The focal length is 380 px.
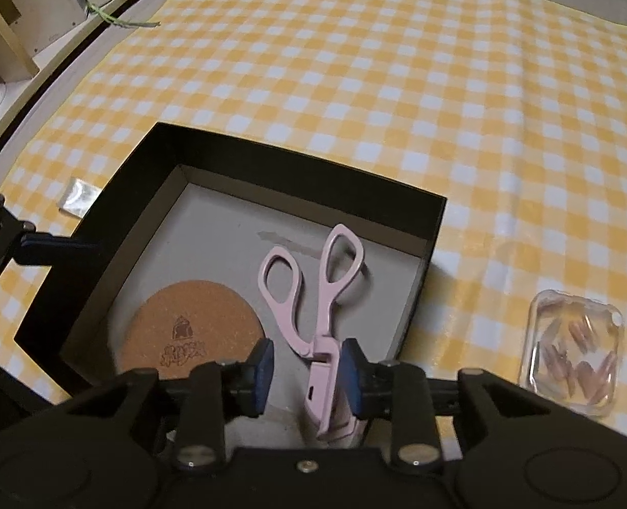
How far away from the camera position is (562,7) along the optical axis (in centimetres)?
36.3

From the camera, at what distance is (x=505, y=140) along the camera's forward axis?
0.278 meters

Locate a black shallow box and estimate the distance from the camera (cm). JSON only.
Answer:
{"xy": [303, 161], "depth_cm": 21.2}

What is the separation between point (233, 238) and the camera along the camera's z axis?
0.870 feet

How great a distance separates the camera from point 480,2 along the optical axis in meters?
0.382

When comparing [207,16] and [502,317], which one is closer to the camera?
[502,317]

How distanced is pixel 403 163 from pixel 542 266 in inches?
5.14

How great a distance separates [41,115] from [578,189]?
0.589 metres

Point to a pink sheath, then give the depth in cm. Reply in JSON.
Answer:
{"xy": [321, 393], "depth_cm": 19.6}

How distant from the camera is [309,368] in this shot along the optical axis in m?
0.216

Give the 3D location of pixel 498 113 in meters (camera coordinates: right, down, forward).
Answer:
(0.165, -0.126, 0.293)

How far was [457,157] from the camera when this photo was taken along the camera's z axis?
27.9 centimetres

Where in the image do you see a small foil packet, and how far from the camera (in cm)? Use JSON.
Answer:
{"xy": [78, 196], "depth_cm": 28.7}

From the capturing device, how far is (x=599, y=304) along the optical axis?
7.87 inches

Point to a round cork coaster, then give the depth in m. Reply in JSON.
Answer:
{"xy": [189, 327], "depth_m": 0.227}

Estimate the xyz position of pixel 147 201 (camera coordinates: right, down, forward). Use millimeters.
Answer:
(-119, -38, 253)

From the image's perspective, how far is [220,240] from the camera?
265 mm

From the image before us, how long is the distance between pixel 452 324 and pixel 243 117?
24.7 centimetres

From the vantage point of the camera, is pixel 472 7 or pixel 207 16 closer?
pixel 472 7

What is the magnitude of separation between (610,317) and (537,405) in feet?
0.653
